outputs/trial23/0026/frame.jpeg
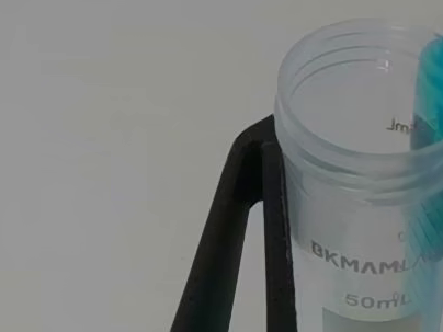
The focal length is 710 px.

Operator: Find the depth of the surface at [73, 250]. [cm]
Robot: 35.5
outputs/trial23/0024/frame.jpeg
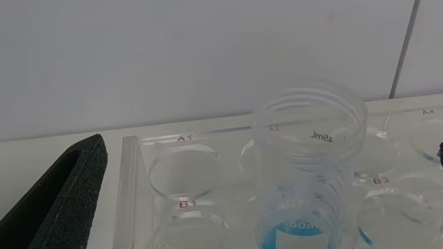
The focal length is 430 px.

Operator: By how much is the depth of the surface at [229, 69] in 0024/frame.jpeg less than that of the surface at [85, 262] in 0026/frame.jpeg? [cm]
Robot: 6.7
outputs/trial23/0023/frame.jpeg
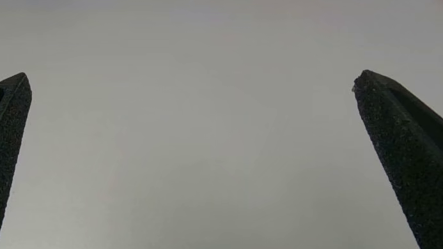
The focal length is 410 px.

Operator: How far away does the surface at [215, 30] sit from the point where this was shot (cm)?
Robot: 39.5
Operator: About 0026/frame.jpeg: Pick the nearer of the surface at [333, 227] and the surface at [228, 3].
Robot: surface at [333, 227]
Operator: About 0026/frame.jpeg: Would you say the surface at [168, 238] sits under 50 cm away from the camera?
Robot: Yes
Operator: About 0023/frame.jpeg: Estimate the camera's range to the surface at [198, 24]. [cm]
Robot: 40.1
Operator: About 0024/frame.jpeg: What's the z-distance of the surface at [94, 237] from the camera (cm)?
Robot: 25.4
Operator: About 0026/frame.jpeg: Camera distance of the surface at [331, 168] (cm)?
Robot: 10.6
